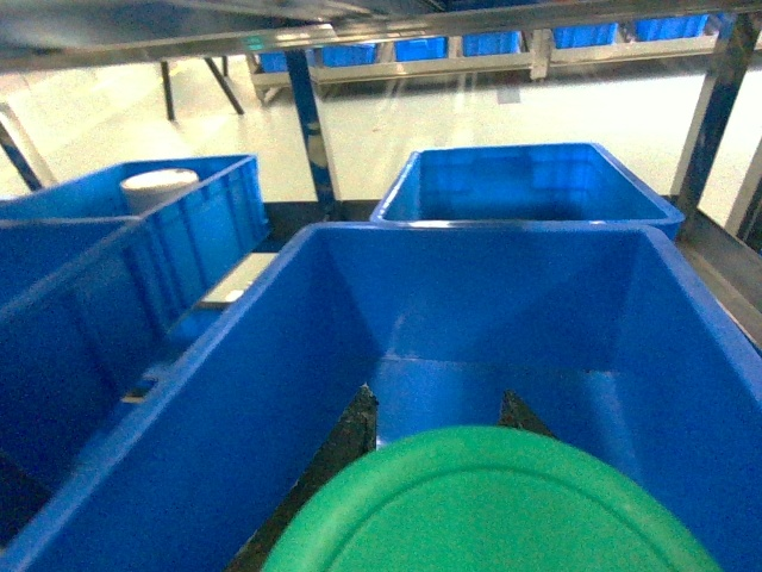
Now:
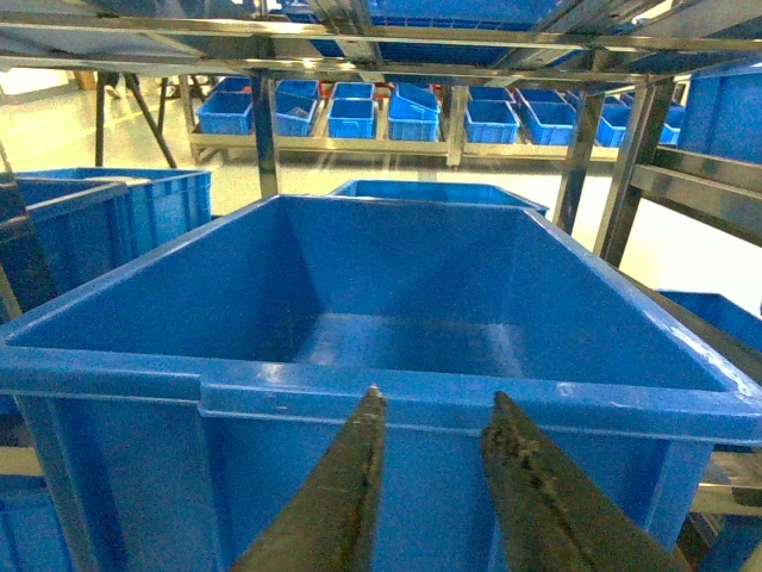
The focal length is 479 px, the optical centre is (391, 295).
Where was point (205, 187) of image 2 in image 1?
[252, 175]
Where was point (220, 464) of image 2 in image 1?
out of view
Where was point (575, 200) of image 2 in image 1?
[708, 158]
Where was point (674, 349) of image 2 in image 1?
out of view
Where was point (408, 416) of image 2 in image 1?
out of view
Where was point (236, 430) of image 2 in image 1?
out of view
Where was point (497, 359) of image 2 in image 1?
[605, 438]
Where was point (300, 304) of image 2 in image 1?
[356, 346]
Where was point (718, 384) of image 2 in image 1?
out of view
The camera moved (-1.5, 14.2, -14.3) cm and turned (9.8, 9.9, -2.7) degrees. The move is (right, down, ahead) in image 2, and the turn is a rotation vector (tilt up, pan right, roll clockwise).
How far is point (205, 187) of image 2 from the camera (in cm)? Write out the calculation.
Same point in image 1: (252, 175)
Lens distortion: small
Without the rotation = (252, 175) rotated by (-9.8, -9.9, 2.7) degrees = (166, 246)
Shift in y = 246 - 187 = 59 px
Pixels from centre = 246 - 295 = -49 px
Depth = (focal length * move down - pixels from centre * move ahead) / shift = (479 * 14.2 - (-49) * (-14.3)) / 59 = (6801.8 - 700.7) / 59 = 6101.1 / 59 = 103.4 cm
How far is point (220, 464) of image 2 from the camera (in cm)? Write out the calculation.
Same point in image 1: out of view, so can't triangulate
Estimated depth: about 22.2 cm
